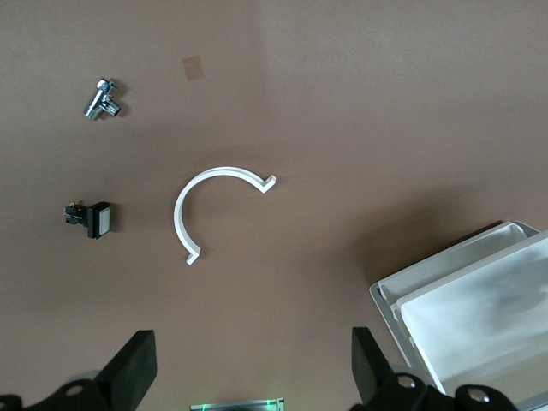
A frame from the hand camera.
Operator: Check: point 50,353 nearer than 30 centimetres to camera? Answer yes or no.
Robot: no
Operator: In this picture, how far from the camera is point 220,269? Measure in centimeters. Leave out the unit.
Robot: 56.8
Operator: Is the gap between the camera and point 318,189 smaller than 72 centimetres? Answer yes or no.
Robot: yes
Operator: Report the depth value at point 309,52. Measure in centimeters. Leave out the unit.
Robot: 45.8
